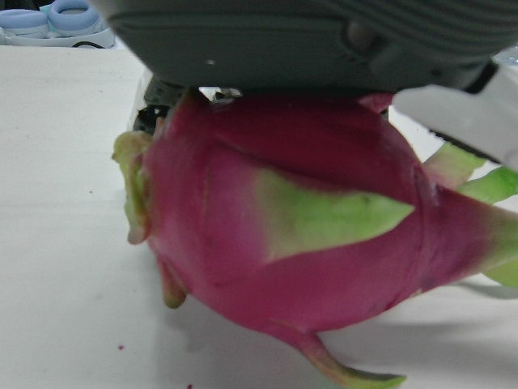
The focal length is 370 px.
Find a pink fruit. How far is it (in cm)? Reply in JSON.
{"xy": [286, 208], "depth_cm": 9.2}
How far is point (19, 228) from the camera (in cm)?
22.5
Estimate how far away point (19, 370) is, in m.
0.152
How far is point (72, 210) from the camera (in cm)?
24.1
